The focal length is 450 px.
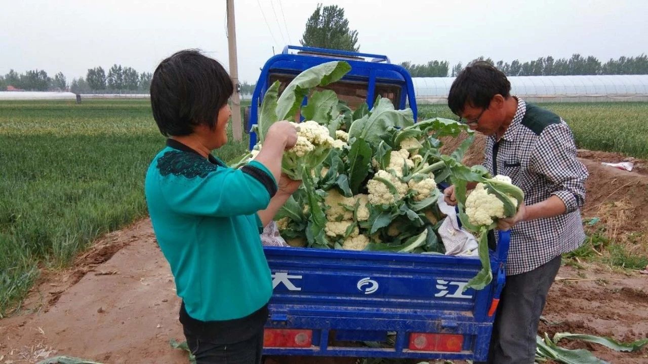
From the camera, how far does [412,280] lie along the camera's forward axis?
208 cm

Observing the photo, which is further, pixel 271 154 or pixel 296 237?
pixel 296 237

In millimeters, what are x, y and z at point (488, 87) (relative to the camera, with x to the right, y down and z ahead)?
(784, -448, 2141)

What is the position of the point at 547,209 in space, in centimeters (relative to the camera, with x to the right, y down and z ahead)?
(99, 12, 198)

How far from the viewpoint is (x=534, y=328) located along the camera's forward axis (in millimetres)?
2301

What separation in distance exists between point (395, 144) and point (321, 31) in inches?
1025

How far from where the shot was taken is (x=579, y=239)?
2.38 metres

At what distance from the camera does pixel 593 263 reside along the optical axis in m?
5.37

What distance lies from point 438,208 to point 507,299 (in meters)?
0.61

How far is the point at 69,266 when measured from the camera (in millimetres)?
4469

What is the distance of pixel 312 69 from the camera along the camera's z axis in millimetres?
2479

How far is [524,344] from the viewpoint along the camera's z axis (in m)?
2.29

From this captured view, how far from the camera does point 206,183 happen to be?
1299 millimetres

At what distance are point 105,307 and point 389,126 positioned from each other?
2716mm

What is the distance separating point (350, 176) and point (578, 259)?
161 inches

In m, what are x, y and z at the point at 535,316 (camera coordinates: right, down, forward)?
(1.08, 0.69, 2.30)

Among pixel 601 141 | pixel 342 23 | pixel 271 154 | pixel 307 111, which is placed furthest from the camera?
pixel 342 23

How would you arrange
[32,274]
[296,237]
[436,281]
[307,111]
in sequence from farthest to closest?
1. [32,274]
2. [307,111]
3. [296,237]
4. [436,281]

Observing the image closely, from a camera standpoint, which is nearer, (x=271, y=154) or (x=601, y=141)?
(x=271, y=154)

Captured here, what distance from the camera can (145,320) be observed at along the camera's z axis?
348 centimetres

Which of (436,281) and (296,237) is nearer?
(436,281)

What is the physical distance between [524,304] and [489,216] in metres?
0.65

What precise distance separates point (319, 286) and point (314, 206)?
42cm
